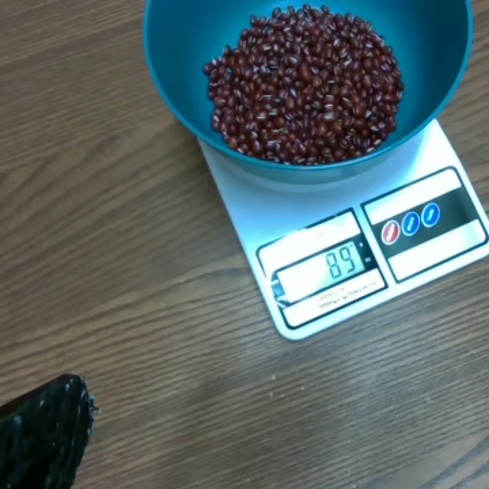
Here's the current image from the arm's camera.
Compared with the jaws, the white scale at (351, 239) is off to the right.
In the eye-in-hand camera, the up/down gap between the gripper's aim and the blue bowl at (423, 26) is 7.5 cm up.
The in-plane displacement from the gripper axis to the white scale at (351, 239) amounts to 2.9 cm right and 4.8 cm down.
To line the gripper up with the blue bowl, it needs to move 7.0 cm right.
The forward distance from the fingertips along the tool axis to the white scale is 18.4 cm.
